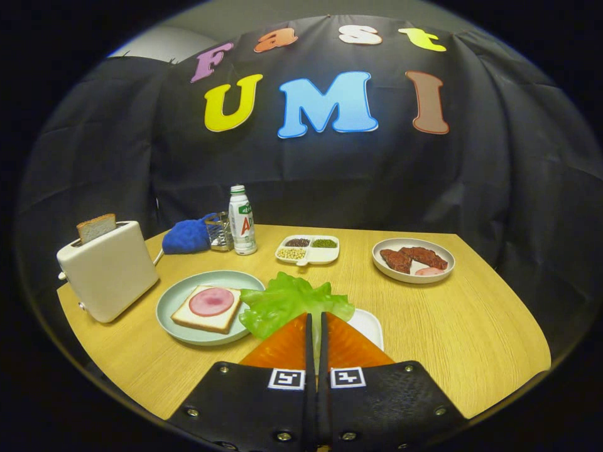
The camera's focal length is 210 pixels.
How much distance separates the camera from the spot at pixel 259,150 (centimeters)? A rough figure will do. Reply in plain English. Seen from the camera, the spot at pixel 259,150 lies at a depth of 74 cm.
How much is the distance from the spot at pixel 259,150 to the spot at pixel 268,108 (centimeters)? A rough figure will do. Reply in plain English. Measured in 3D, the distance from the spot at pixel 259,150 to the spot at pixel 268,108 is 20 cm.
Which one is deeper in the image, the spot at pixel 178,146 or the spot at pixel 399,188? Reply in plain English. For the spot at pixel 399,188 versus the spot at pixel 178,146, the deeper object is the spot at pixel 178,146.
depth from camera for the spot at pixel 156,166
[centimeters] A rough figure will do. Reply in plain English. As far as I can tell, the spot at pixel 156,166 is 93 cm from the camera.
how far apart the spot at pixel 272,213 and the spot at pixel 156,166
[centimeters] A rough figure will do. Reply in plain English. The spot at pixel 156,166 lies at a distance from the spot at pixel 272,213 of about 83 cm.
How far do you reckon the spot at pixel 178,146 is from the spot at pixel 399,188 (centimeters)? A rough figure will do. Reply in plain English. The spot at pixel 399,188 lies at a distance from the spot at pixel 178,146 of about 105 cm.
